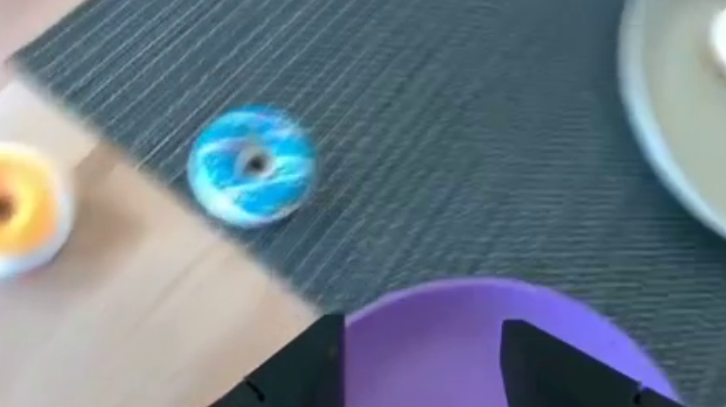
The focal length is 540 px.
Prompt: Suppose you stand behind the camera facing the same way. Which shoulder, left or right, is the blue donut farther from?
(A) right (B) left
Response: A

Prompt: Is the statement 'the blue donut is to the left of the gripper, as the camera sees it' false or true?
(A) false (B) true
Response: B

